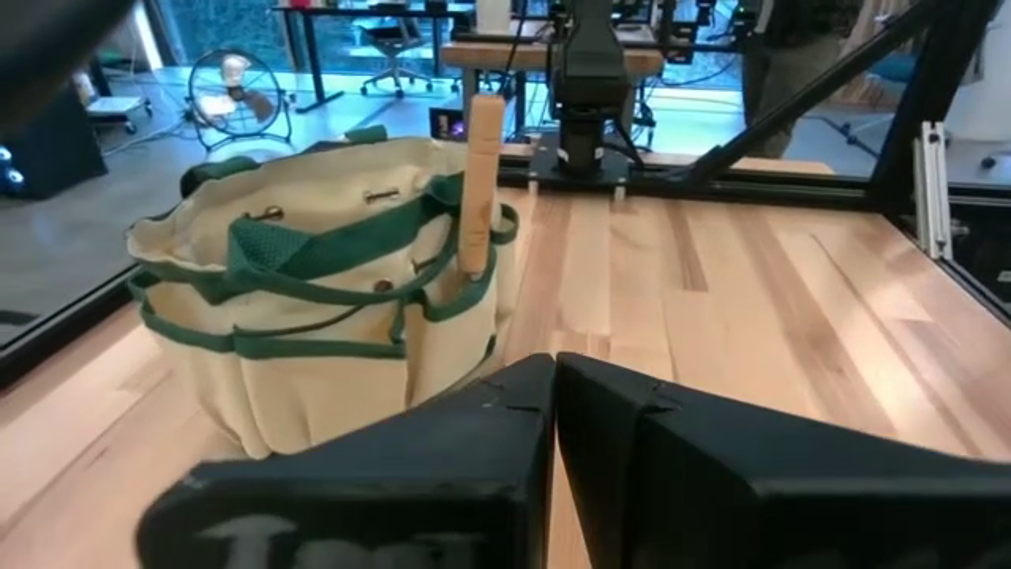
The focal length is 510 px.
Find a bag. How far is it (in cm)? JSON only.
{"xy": [318, 301], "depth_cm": 22.3}
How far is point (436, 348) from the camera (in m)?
0.283
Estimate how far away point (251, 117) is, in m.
3.534
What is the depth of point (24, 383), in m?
0.345
